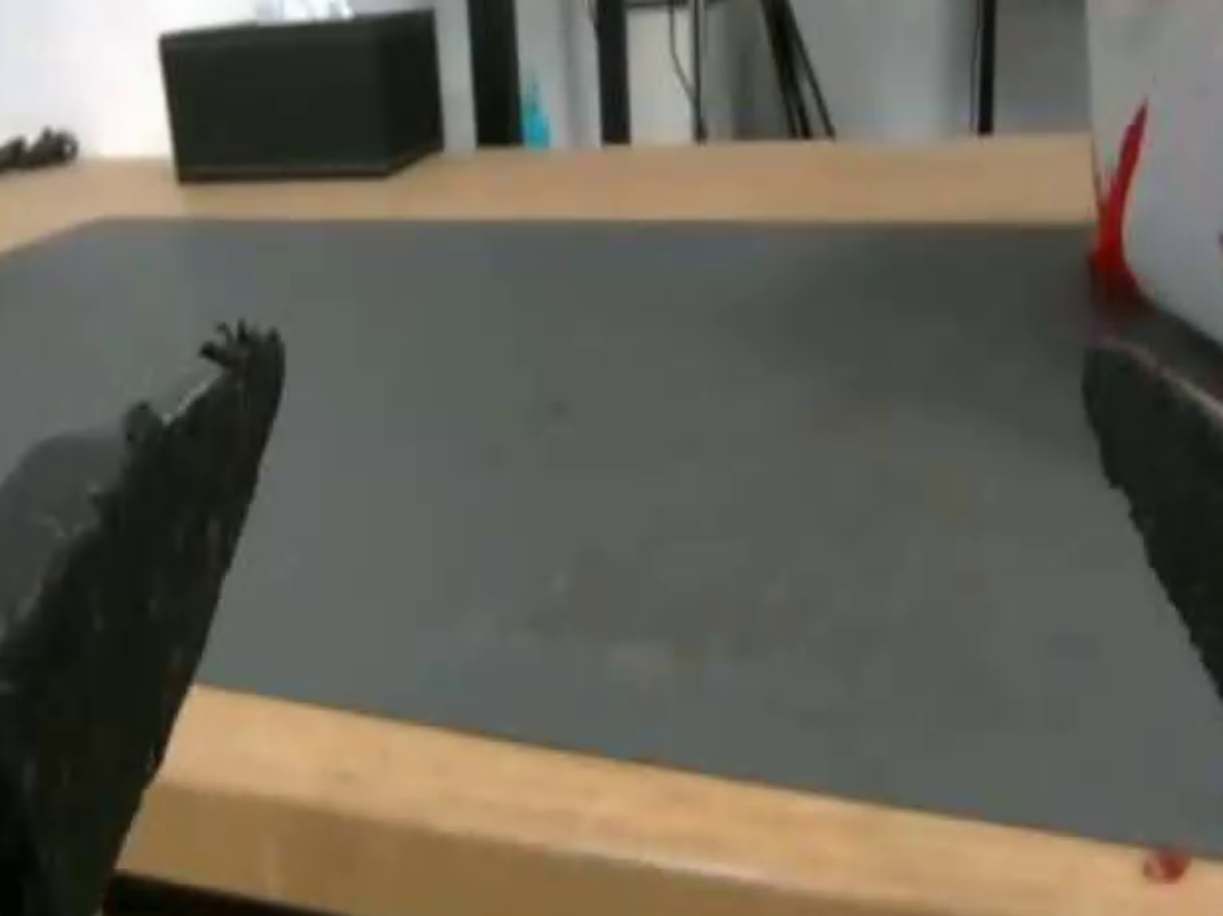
Prompt: The black tissue box — how long is it?
Response: approx. 0.226 m

Prompt: How far is the black tissue box from where the picture was taken?
Response: approx. 0.796 m

